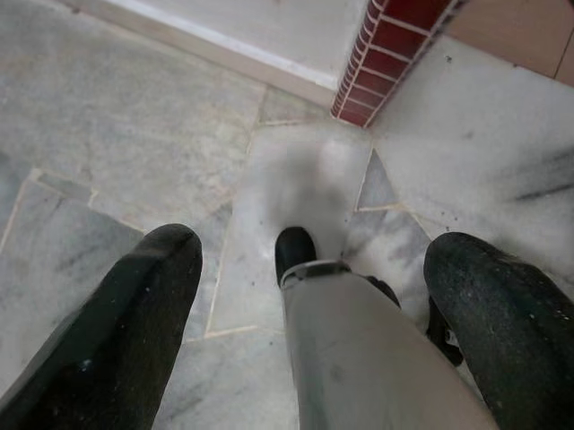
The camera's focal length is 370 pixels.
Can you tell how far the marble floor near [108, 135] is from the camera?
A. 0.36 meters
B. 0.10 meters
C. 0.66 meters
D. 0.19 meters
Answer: C. 0.66 meters
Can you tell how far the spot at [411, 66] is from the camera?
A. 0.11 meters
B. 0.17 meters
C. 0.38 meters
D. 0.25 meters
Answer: C. 0.38 meters
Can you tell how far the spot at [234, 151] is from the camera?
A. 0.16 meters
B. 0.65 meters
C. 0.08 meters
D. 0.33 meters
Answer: B. 0.65 meters
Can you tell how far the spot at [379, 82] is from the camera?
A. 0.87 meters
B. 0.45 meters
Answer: B. 0.45 meters
